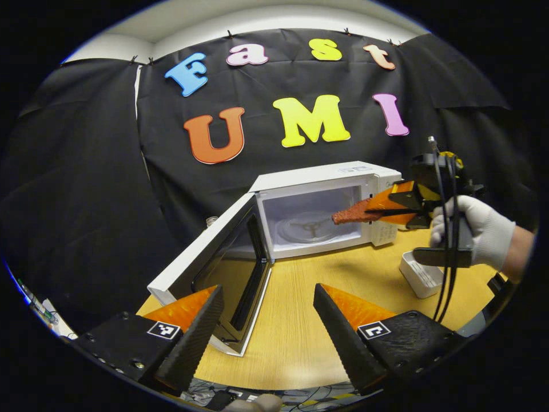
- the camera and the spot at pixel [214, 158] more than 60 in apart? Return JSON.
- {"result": false}
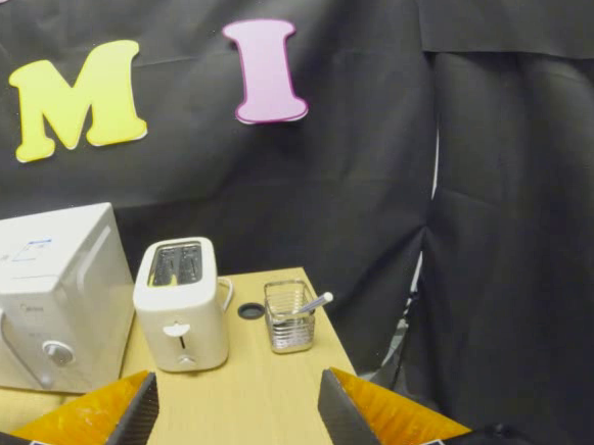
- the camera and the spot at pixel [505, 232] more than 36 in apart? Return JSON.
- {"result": false}
